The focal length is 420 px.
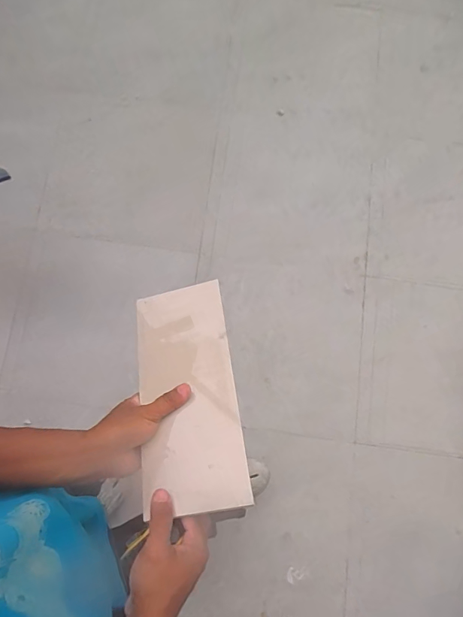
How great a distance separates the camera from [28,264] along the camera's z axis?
1520mm

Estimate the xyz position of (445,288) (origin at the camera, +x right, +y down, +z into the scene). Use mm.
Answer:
(732, -48, 1578)

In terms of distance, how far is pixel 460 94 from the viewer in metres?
1.93

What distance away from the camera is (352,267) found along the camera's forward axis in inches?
62.02

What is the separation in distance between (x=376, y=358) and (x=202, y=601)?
95.1 cm

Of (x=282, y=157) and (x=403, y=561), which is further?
(x=282, y=157)

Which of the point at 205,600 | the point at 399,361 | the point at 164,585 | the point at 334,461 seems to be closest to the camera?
the point at 164,585

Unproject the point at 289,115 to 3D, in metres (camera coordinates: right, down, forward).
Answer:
(0.207, -0.710, 1.801)

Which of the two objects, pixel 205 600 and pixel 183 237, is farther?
pixel 183 237

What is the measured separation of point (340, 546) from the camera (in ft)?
3.97

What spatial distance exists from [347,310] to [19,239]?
1199 millimetres

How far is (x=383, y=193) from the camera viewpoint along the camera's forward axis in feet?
5.58

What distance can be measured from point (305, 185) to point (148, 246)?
24.02 inches

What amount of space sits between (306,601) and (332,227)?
1.24m

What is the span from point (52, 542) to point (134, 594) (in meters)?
0.09

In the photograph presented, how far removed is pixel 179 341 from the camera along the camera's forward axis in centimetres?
52.7

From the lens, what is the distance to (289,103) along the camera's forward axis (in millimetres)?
1808

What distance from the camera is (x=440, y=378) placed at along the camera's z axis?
145.1 centimetres

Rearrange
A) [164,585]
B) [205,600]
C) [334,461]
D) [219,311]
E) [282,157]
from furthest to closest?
[282,157], [334,461], [205,600], [219,311], [164,585]

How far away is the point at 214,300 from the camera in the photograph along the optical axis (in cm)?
56.4

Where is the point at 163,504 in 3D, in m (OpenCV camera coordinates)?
(-0.068, 0.197, 0.390)

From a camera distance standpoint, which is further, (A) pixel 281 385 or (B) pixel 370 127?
(B) pixel 370 127

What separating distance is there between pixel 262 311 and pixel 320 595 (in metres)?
0.92
